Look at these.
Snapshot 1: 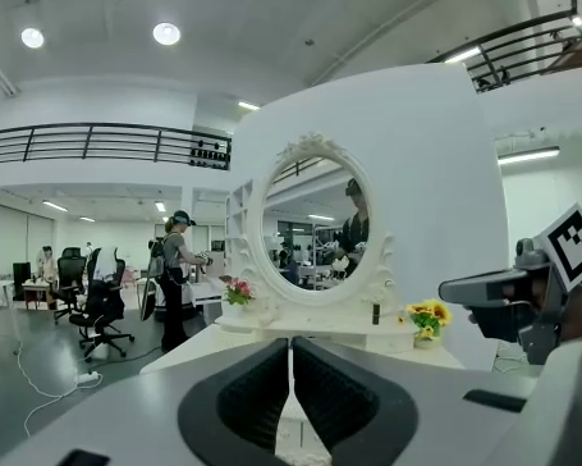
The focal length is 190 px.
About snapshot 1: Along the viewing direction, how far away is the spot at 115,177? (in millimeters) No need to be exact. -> 2767
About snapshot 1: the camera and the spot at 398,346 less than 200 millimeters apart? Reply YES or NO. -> NO
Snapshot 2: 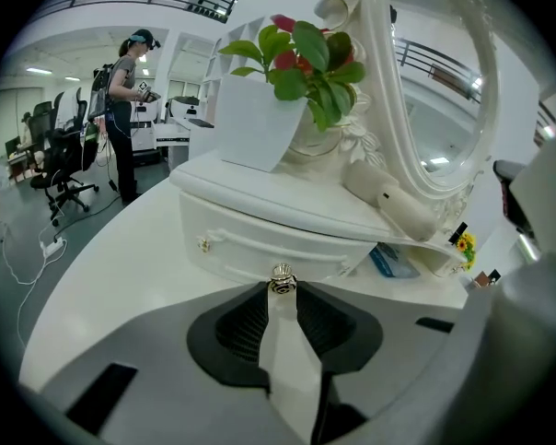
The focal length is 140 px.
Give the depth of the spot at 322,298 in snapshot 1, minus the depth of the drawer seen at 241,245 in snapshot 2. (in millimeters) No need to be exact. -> 624
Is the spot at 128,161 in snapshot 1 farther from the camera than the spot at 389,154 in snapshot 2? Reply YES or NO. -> YES
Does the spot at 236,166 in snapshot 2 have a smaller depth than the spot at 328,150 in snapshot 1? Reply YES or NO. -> YES
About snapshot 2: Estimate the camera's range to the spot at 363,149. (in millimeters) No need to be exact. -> 178
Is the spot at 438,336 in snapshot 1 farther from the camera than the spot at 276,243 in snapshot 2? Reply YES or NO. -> YES
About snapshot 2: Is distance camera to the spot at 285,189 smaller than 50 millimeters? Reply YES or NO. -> NO
